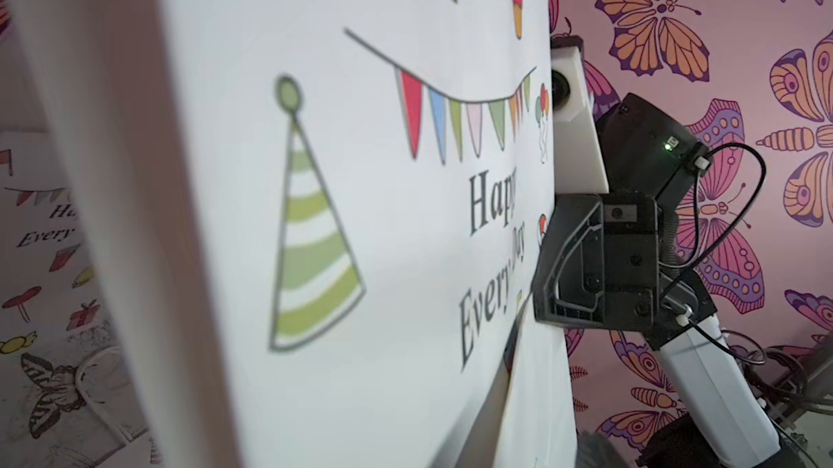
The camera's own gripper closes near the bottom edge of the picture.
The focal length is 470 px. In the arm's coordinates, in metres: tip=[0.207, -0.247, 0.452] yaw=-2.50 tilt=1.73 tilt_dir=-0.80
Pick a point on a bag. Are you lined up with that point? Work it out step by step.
Bag: at (325, 149)
Where the gripper would land if it went straight down: below the image
Error right in the image ~ -0.052 m
Error up in the image ~ -0.028 m, ignoring height (the point only appears above the landing spot because of the viewpoint)
Image right, in the arm's axes = (cos(yaw), sin(yaw)) = (cos(-2.50), sin(-2.50)) = (-0.801, -0.598)
Image up, in the arm's axes = (-sin(yaw), cos(yaw)) = (0.598, -0.801)
Move = error right * image right + error up * image up = -0.052 * (-0.801, -0.598) + (-0.028) * (0.598, -0.801) = (0.025, 0.054) m
Goal = tip + move = (0.207, -0.247) + (0.025, 0.054) = (0.232, -0.193) m
Length of the move = sqrt(0.025**2 + 0.054**2) = 0.060 m
Lined up (within 0.02 m)? 0.060 >= 0.02, so no
